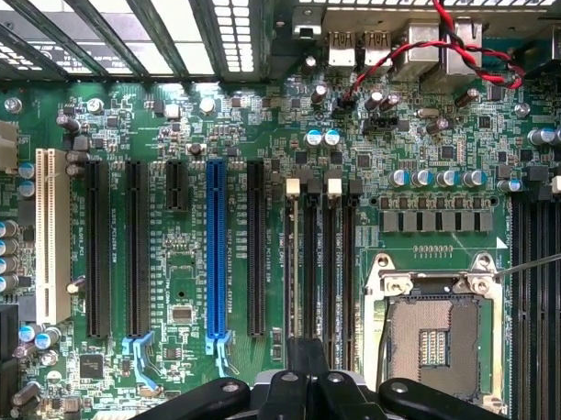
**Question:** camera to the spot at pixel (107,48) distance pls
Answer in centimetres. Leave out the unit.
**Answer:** 16

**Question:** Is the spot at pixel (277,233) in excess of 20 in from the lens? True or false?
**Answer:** False.

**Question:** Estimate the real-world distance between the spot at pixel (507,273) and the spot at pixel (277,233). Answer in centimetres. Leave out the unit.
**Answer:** 13

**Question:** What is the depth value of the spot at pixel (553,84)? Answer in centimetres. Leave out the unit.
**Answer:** 20

